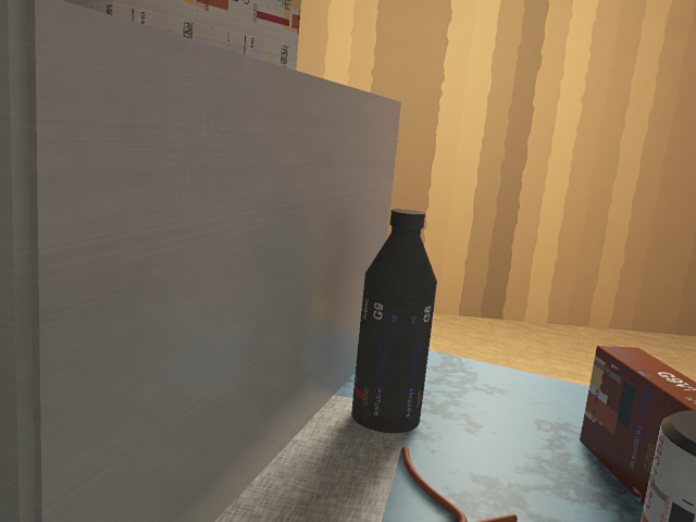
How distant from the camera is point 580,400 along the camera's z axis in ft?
2.162

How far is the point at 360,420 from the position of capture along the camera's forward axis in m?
0.558

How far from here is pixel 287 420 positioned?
1.656 feet

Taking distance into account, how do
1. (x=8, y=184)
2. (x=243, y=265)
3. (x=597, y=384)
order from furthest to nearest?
1. (x=597, y=384)
2. (x=243, y=265)
3. (x=8, y=184)

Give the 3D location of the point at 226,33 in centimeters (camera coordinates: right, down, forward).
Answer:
(-8.8, -16.5, 44.7)

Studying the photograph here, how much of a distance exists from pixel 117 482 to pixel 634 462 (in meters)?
0.388

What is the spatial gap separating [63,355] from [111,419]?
0.166 ft

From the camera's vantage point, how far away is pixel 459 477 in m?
0.486

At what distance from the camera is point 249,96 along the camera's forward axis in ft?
1.195

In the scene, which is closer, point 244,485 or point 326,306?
point 244,485

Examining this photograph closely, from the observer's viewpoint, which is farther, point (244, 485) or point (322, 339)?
point (322, 339)

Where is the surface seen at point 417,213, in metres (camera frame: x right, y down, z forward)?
(0.059, -0.041, 0.530)

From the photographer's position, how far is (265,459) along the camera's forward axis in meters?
0.473

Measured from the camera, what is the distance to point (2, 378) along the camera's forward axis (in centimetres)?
23.7

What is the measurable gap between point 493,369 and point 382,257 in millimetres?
273

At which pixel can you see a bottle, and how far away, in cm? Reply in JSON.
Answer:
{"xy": [395, 330], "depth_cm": 52.8}

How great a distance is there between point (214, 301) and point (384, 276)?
0.648 ft

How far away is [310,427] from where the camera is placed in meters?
0.544
